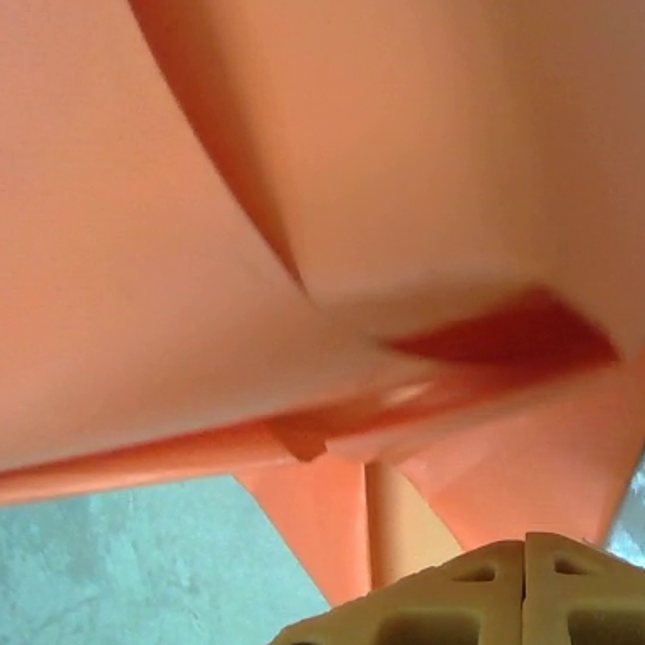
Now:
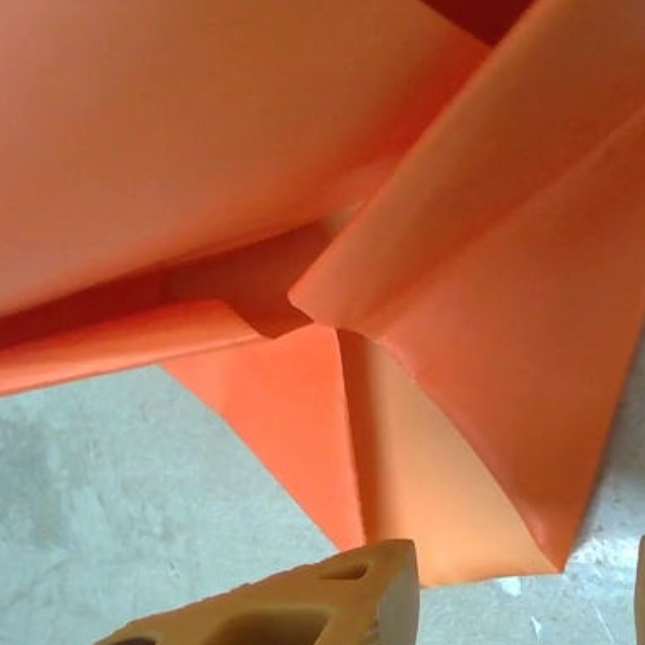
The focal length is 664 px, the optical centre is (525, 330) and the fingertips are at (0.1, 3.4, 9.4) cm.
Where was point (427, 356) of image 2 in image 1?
[439, 486]
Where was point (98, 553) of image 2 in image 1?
[128, 594]
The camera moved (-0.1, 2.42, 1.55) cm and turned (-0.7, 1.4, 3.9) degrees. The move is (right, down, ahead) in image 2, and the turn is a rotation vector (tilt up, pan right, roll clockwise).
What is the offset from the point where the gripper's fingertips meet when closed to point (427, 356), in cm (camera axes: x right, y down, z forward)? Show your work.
Same point in image 1: (439, 486)
Lens distortion: small
Without the rotation = (439, 486) rotated by (0.7, -1.4, -3.9) degrees = (433, 484)
Parallax in y = 484 − 356 = 128 px
Pixels from centre = 484 − 330 = 154 px
Depth = (focal length × move down − pixels from centre × move ahead) / parallax = (664 × 2.42 − 154 × 1.55) / 128 = (1606.88 − 238.7) / 128 = 1368.18 / 128 = 10.7 cm
Right of the camera = (x − centre x) × depth / focal length = (427 − 525) × 10.7 / 664 = -1.6 cm
Down from the camera = (y − centre y) × depth / focal length = (356 − 330) × 10.7 / 664 = 0.4 cm
From the fingertips = (right, down, depth) − fingertips = (-1.6, 0.4, 10.7) − (0.1, 3.4, 9.4) = (-1.7, -3.0, 1.3) cm
Would the fingertips close on that exact spot? no
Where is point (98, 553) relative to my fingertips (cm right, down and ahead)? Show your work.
Same point in image 1: (128, 594)
Lens distortion: small
Without the rotation = (128, 594) rotated by (0.7, -1.4, -3.9) degrees = (127, 616)
Parallax in y = 616 − 553 = 63 px
Pixels from centre = 616 − 330 = 286 px
Depth = (focal length × move down − pixels from centre × move ahead) / parallax = (664 × 2.42 − 286 × 1.55) / 63 = (1606.88 − 443.3) / 63 = 1163.58 / 63 = 18.5 cm
Right of the camera = (x − centre x) × depth / focal length = (98 − 525) × 18.5 / 664 = -11.9 cm
Down from the camera = (y − centre y) × depth / focal length = (553 − 330) × 18.5 / 664 = 6.2 cm
From the fingertips = (right, down, depth) − fingertips = (-11.9, 6.2, 18.5) − (0.1, 3.4, 9.4) = (-12.0, 2.8, 9.1) cm
Would the fingertips close on that exact spot? no
